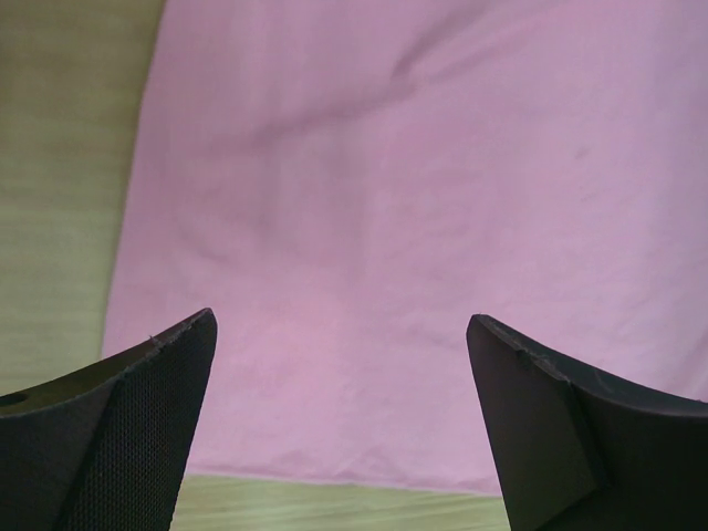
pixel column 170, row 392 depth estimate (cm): 10.9
